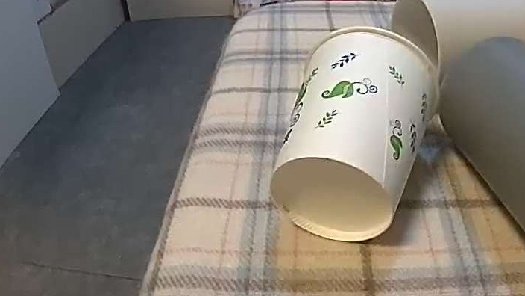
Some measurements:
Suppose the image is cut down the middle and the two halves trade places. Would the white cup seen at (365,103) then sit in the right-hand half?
no
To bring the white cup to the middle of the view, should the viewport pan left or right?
right
